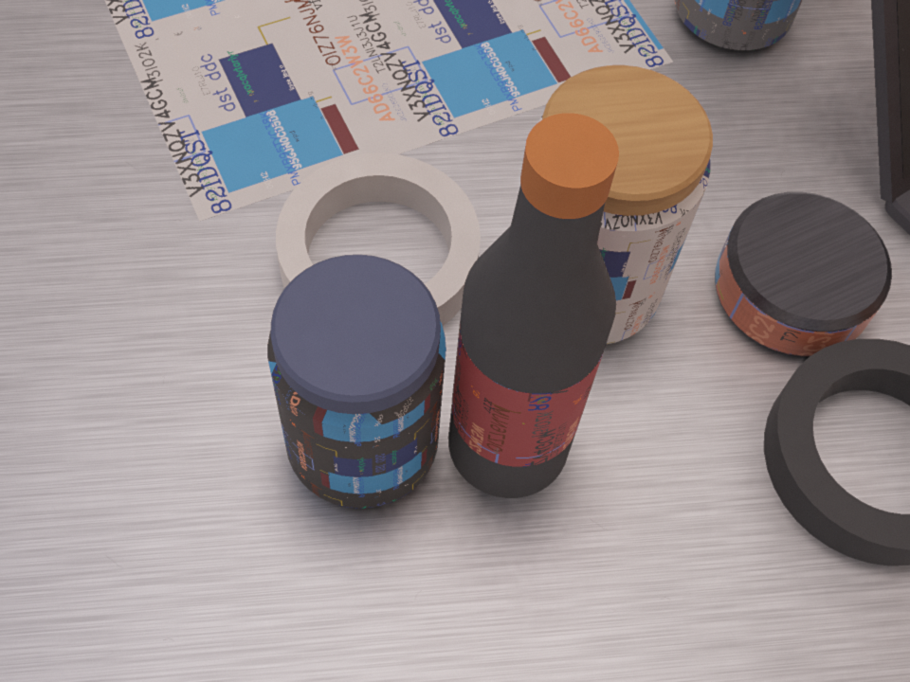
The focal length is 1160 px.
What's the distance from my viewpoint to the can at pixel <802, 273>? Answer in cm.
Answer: 58.5 cm
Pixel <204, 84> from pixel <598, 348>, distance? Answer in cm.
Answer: 33.8 cm
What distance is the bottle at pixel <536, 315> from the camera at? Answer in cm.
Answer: 41.9 cm
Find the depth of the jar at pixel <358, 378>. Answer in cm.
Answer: 45.3 cm
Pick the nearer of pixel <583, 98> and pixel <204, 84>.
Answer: Pixel <583, 98>
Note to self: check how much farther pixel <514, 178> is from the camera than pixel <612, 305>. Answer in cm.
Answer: 20.5 cm
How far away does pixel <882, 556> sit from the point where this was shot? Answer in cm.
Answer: 54.0 cm
